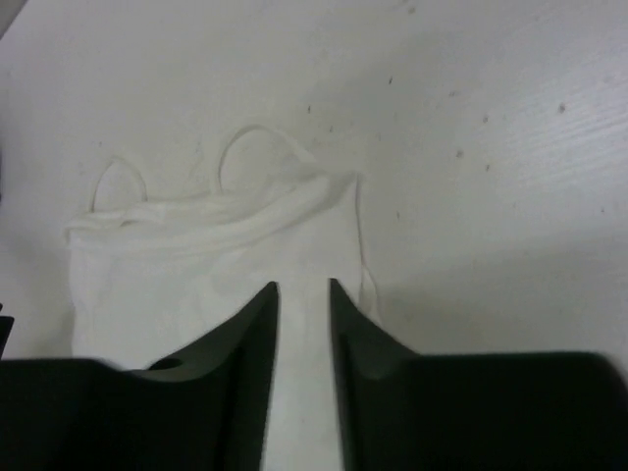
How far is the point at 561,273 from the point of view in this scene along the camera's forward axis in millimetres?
168

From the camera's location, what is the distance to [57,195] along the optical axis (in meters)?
0.41

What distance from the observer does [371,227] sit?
0.706 ft

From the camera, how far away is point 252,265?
26.5 centimetres

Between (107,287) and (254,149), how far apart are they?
22.2 centimetres

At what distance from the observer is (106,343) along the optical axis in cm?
37.7

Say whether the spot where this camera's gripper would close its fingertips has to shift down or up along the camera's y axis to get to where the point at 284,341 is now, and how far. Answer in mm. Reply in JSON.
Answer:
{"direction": "down", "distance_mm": 49}

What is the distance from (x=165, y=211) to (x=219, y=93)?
0.10 m

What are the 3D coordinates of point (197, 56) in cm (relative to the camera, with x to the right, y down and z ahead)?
(-8.6, -13.3, 27.9)

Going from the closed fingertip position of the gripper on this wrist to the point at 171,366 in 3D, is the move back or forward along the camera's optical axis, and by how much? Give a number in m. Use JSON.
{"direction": "back", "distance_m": 0.073}

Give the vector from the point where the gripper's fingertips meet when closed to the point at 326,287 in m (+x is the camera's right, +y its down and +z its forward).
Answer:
(0.011, 0.010, 0.085)

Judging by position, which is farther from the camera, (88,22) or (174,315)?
(88,22)

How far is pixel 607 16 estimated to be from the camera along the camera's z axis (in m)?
0.15

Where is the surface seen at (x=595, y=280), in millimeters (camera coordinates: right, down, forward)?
(119, 17, 162)

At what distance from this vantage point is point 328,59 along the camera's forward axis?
0.726 feet

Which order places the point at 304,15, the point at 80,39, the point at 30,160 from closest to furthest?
the point at 304,15, the point at 80,39, the point at 30,160

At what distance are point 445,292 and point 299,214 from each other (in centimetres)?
9.8

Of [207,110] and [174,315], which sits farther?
[174,315]

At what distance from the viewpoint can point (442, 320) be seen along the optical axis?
0.649 ft

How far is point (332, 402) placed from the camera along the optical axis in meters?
0.24

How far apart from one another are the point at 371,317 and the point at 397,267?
10.9 centimetres

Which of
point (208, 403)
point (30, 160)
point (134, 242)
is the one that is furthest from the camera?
point (30, 160)

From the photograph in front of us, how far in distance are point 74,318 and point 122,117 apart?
0.736ft

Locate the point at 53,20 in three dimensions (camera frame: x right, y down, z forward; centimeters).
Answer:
(-26.4, -22.1, 38.5)

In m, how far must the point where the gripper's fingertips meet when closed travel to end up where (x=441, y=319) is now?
0.09

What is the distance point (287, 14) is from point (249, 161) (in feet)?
0.30

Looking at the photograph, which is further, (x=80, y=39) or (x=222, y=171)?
(x=80, y=39)
